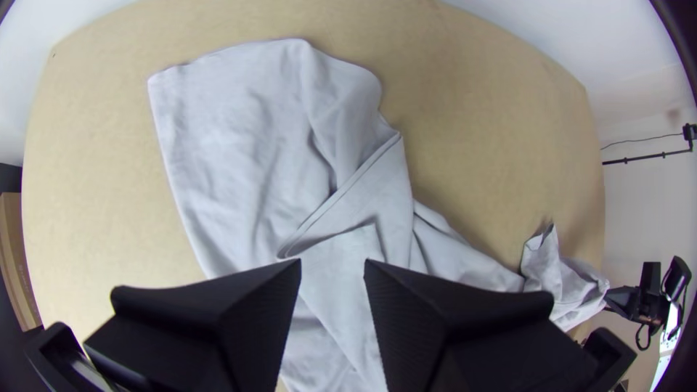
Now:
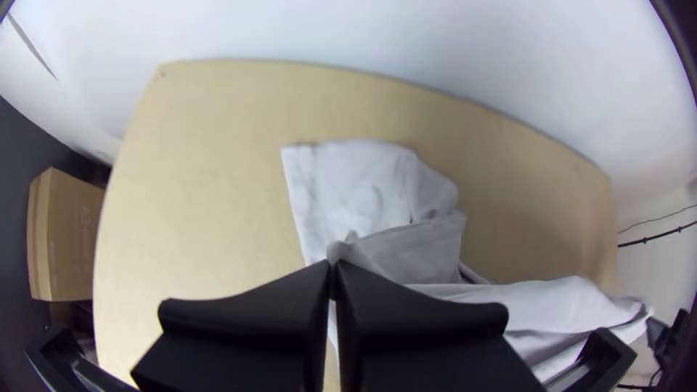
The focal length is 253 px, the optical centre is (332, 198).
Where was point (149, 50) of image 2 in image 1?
[40, 38]
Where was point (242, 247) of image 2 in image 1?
[120, 207]
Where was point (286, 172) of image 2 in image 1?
[152, 105]
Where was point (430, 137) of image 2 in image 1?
[335, 25]
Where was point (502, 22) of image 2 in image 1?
out of view
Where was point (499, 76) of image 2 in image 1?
out of view
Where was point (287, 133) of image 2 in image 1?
[154, 63]
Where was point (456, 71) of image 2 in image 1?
out of view
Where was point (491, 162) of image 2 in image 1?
[428, 49]
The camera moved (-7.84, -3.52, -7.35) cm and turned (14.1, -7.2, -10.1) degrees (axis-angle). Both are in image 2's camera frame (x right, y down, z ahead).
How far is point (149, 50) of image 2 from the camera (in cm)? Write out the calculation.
Same point in image 1: (40, 38)
Lens distortion: too large to triangulate
Depth ~ 28.6 cm
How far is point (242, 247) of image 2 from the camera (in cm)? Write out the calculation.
Same point in image 1: (120, 207)
Lens distortion: too large to triangulate
Depth ~ 26.9 cm
